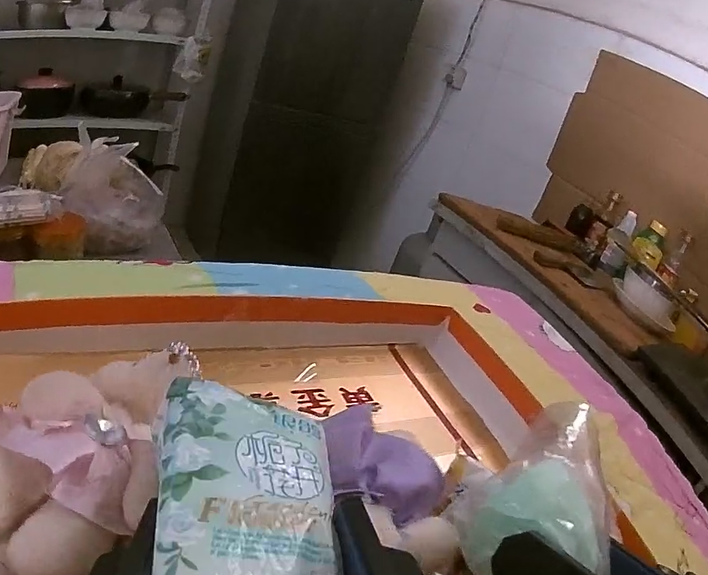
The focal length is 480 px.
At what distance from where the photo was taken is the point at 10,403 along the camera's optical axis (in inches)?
6.05

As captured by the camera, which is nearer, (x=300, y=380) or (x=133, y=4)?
(x=300, y=380)

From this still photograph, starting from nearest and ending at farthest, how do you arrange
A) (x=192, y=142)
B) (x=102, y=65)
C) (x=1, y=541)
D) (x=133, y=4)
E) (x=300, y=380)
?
1. (x=1, y=541)
2. (x=300, y=380)
3. (x=133, y=4)
4. (x=102, y=65)
5. (x=192, y=142)

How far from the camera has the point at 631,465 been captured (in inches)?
11.73

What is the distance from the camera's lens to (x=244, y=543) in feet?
0.279

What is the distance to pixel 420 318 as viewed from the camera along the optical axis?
30.2 centimetres

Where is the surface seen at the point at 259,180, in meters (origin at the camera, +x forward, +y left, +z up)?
(1.748, 0.338, 0.410)

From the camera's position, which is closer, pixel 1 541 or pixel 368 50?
pixel 1 541

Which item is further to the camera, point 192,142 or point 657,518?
point 192,142

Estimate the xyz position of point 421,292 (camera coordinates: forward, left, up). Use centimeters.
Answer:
(41.0, -5.9, -0.3)

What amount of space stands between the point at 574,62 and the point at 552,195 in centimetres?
48.4

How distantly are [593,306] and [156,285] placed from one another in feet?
2.722

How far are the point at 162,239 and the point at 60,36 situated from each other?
3.310 ft

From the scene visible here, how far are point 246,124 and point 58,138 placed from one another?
0.691 meters

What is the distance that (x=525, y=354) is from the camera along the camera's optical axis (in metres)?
0.385

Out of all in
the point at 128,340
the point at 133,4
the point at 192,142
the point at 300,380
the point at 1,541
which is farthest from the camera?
the point at 192,142

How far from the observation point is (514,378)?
0.874 feet

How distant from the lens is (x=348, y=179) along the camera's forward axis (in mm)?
1946

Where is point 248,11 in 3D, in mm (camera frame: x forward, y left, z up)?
(1610, 339, 1100)

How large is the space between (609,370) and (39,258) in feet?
3.325

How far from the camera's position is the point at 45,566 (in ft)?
0.266

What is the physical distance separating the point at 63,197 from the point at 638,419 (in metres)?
0.915

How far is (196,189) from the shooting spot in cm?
194.2
